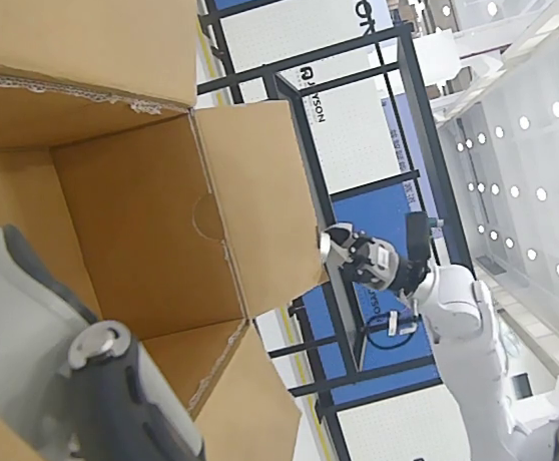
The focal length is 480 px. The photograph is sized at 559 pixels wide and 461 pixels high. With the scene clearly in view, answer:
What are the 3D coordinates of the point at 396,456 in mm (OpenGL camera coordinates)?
(818, -1610, -3361)

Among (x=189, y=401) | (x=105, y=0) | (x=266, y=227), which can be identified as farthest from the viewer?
(x=266, y=227)

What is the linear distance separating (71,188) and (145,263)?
0.105 meters

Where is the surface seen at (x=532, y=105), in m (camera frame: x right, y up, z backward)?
(3.407, 1.699, -5.963)

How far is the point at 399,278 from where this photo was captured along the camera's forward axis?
2.270ft

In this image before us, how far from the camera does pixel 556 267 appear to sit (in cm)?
610.5

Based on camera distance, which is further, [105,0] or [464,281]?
[464,281]

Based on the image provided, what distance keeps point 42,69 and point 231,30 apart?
10.446 ft

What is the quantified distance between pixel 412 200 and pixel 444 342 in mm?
2572

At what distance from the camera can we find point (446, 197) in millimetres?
1143

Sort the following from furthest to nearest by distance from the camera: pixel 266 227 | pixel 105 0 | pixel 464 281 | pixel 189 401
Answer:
1. pixel 464 281
2. pixel 266 227
3. pixel 189 401
4. pixel 105 0

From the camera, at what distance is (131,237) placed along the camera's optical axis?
1.737ft

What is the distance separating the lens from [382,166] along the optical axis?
316.6 cm

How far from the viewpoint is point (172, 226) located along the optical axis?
20.49 inches

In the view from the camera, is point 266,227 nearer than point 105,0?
No

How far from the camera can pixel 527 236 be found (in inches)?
252.35

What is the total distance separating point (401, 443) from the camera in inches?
131.34

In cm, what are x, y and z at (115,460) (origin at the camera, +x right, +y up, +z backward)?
(-2.4, -3.5, -7.8)

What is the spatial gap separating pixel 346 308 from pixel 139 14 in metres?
1.037

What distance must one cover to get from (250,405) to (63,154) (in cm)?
31.1

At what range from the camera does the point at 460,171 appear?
6.597 meters

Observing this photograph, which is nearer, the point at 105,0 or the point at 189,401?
the point at 105,0

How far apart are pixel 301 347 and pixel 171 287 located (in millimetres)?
1117
